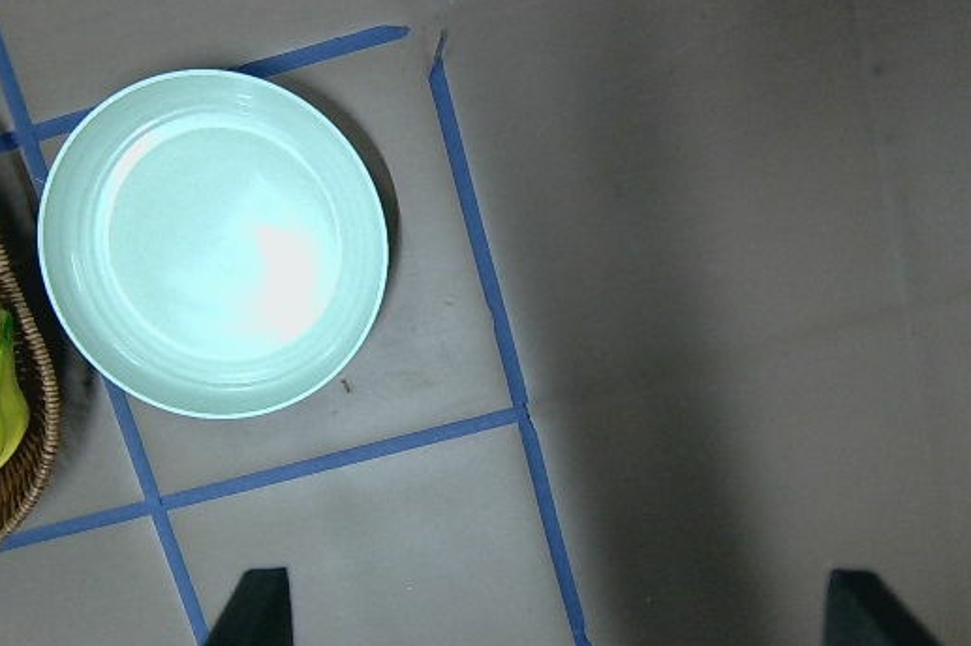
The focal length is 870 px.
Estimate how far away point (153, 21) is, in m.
0.489
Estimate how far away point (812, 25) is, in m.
0.493
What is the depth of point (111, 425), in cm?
53.0
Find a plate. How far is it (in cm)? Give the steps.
Position in the image: (213, 231)
Opposite edges: (86, 118), (338, 370)
Size in pixels = sqrt((338 - 86)^2 + (370 - 118)^2) = 356 px
Actual size ≈ 19.6 cm
Distance from the camera = focal length * actual size / size in pixels = 870 * 19.6 / 356 = 47.9 cm
